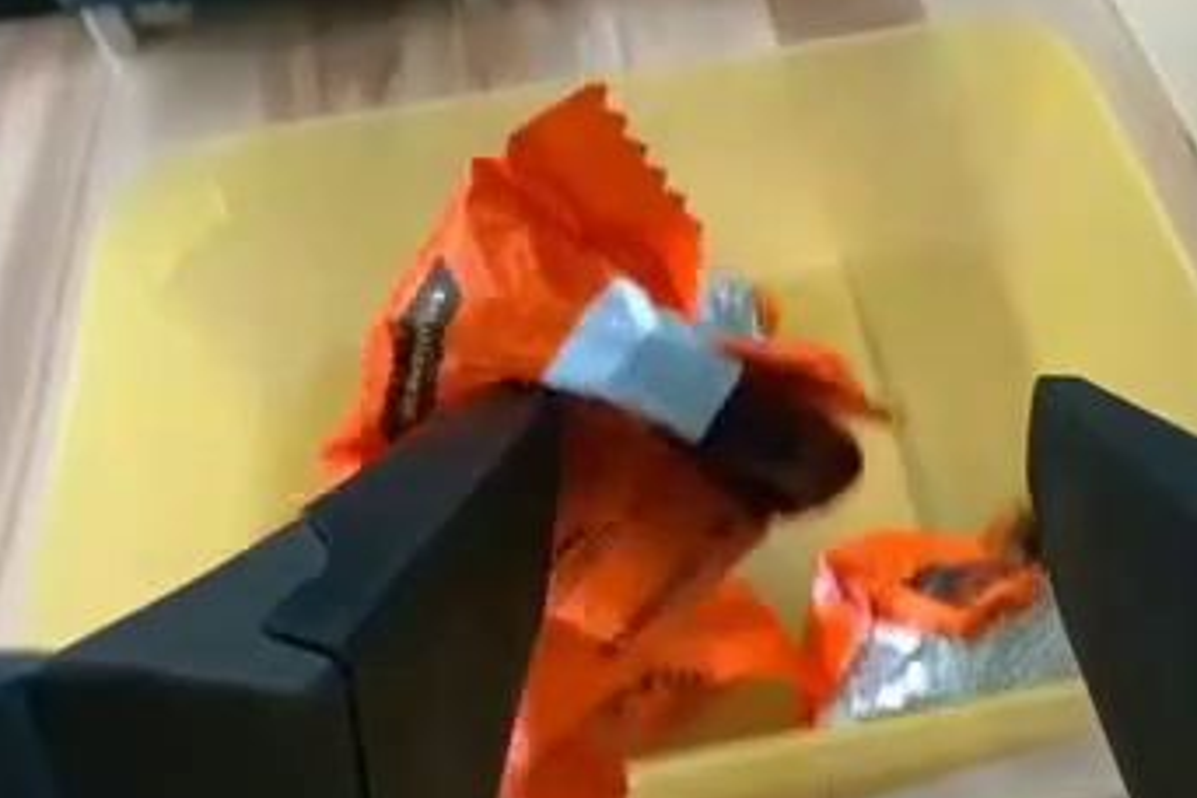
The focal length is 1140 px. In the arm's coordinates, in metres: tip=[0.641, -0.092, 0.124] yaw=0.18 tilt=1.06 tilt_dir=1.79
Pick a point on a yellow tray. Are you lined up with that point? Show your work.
Yellow tray: at (901, 162)
Going straight down, the gripper lands at: (812, 792)
Error right in the picture ≈ 0.026 m
Error up in the picture ≈ 0.118 m
Picture right, in the arm's axes = (cos(yaw), sin(yaw)) = (cos(0.18), sin(0.18)) = (0.984, 0.179)
Picture up, in the arm's axes = (-sin(yaw), cos(yaw)) = (-0.179, 0.984)
Move = error right * picture right + error up * picture up = 0.026 * (0.984, 0.179) + 0.118 * (-0.179, 0.984) = (0.004, 0.121) m
New position = tip + move = (0.641, -0.092) + (0.004, 0.121) = (0.645, 0.029) m
Distance to move = sqrt(0.004^2 + 0.121^2) = 0.121 m
Lined up (within 0.02 m)? 0.121 >= 0.02, so no
